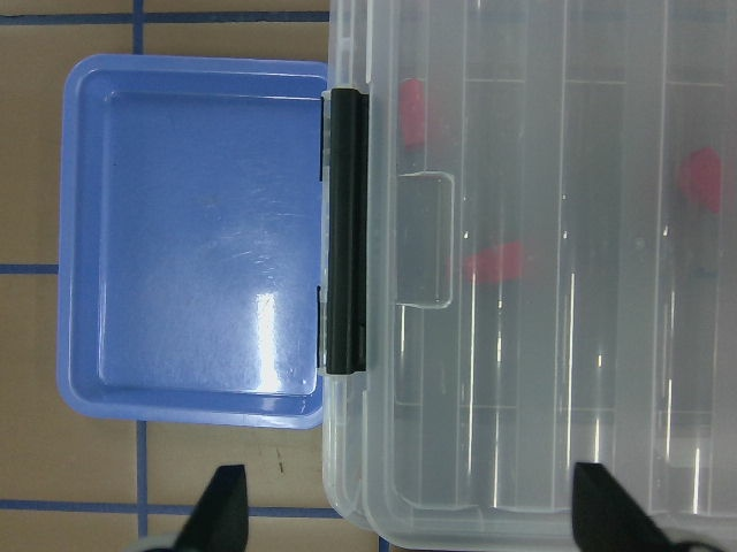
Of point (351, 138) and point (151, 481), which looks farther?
point (151, 481)

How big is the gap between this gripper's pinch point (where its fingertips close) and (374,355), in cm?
17.6

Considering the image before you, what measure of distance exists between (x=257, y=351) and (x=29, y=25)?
383 mm

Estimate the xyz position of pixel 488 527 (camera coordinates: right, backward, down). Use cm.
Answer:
(7.2, -33.2, 15.8)

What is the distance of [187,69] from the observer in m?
0.48

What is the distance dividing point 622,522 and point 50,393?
0.56 metres

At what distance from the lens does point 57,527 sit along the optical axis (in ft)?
1.74

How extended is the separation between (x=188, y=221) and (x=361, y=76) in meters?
0.25

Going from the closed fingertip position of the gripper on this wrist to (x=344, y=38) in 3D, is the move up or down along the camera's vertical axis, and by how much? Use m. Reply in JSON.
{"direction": "up", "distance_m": 0.206}

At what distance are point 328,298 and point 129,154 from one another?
298 mm

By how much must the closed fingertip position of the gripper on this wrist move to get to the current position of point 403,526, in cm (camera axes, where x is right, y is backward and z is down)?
(0.7, -17.5, 10.0)

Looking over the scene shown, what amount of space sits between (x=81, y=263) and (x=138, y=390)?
0.434 feet

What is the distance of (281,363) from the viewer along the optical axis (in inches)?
20.19

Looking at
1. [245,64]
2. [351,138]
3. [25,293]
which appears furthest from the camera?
[25,293]

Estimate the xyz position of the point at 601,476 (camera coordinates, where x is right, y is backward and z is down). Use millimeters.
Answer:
(57, -134, 51)

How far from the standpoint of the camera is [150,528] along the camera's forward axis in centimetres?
52.6

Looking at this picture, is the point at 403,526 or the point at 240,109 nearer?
the point at 403,526

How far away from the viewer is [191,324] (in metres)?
0.51

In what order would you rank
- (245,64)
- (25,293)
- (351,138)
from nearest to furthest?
(351,138)
(245,64)
(25,293)

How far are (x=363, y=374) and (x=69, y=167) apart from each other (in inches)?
13.93

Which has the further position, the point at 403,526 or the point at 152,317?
the point at 152,317

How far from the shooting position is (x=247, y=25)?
19.78 inches

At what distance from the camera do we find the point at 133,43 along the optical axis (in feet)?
1.66

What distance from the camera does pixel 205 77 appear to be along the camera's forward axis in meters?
0.49

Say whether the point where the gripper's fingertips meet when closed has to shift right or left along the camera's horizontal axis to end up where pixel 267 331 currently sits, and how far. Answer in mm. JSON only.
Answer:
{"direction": "left", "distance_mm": 113}

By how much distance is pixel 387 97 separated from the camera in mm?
331

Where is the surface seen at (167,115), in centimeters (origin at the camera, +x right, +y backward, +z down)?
(-19.5, -50.5, -15.2)
